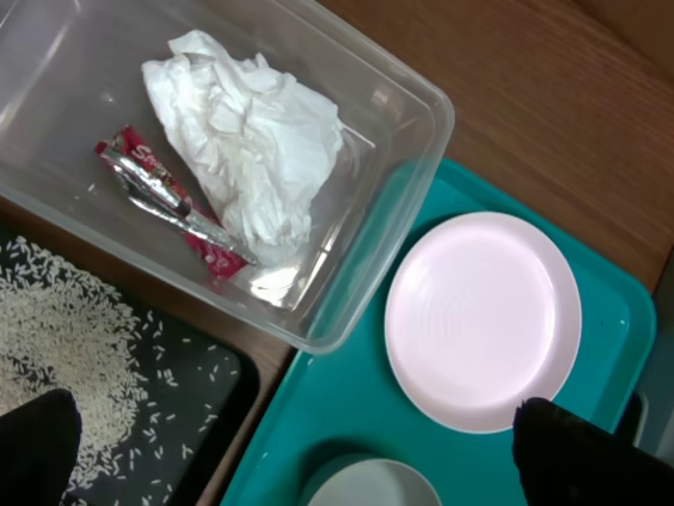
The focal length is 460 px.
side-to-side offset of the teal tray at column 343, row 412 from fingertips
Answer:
36 mm right.
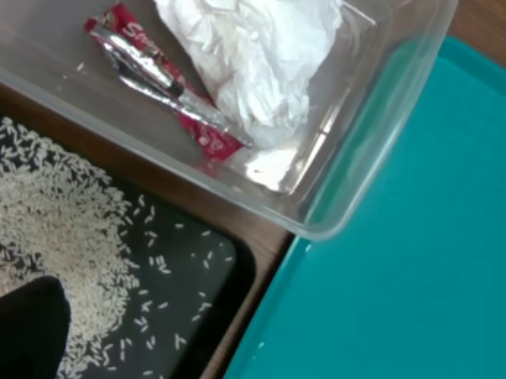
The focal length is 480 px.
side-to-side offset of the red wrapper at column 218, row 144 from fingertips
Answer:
57 mm left.
